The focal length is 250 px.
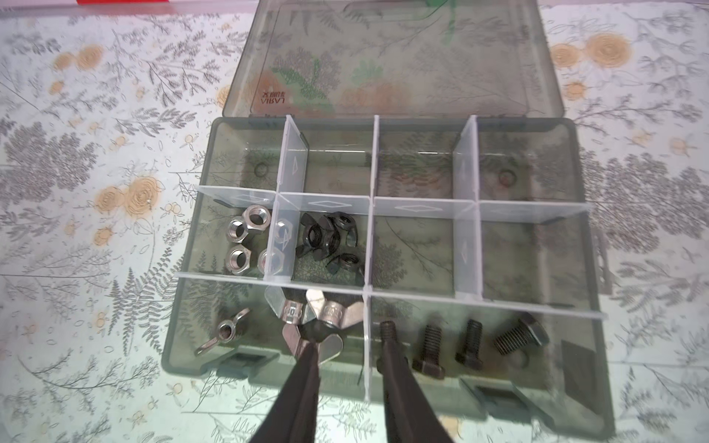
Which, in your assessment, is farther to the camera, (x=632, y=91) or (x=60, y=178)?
(x=60, y=178)

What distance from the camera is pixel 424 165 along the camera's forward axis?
24.1cm

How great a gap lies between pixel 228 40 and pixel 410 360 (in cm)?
39.0

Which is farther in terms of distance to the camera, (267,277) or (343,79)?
(343,79)

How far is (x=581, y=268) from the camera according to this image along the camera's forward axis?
17.0cm

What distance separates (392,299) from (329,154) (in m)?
0.145

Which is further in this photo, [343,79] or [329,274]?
[343,79]

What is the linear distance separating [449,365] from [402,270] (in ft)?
0.259

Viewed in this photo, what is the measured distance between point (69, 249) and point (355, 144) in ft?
1.081

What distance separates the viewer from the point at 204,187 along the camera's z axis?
20.0cm

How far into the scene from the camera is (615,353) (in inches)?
7.54

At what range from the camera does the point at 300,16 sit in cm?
30.4

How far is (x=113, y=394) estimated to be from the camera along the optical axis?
231mm

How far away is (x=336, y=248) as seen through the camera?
0.229 m

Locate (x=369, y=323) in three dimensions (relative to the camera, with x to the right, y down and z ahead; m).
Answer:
(0.012, 0.067, 0.165)

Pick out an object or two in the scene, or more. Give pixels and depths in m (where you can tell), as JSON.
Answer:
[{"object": "clear divider", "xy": [367, 356]}, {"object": "organiser box", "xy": [422, 246], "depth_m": 0.225}]

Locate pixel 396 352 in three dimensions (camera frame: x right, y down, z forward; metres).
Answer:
(0.016, 0.044, 0.085)

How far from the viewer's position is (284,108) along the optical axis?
26.3 centimetres
